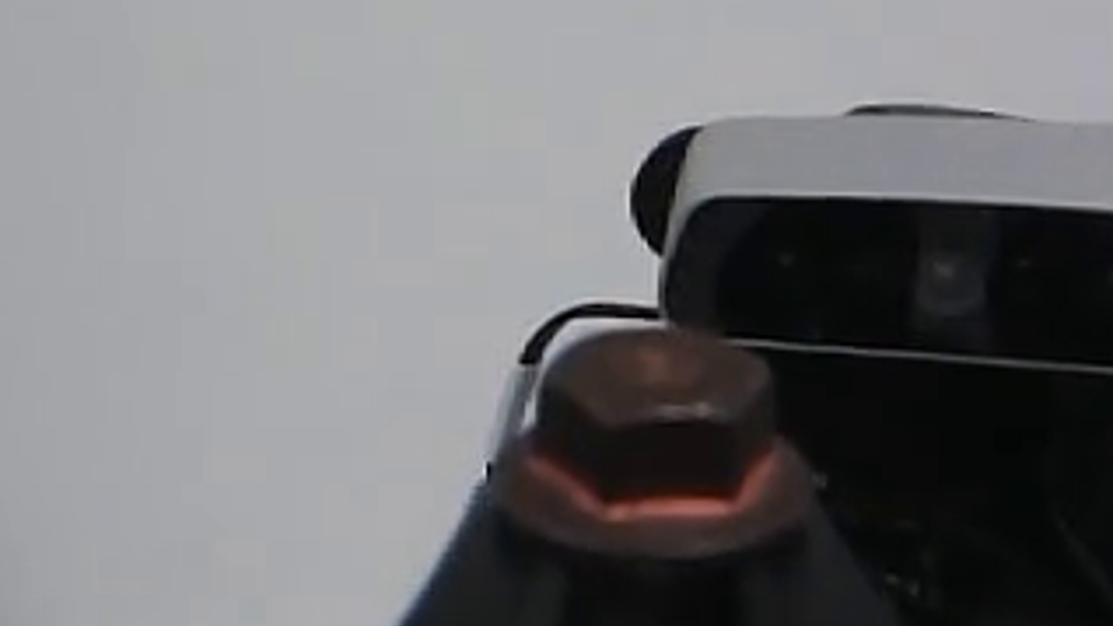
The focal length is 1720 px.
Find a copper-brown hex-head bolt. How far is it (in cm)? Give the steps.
Pixel: (652, 456)
Edges: (519, 444), (782, 444)
Span in pixels = 782 - 519 = 263 px
Real span ~ 1.7 cm
Distance = focal length * real span / span in pixels = 1720 * 1.7 / 263 = 11.1 cm
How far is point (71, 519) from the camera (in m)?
0.780
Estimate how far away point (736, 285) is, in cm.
22.7
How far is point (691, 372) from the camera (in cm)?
11.3
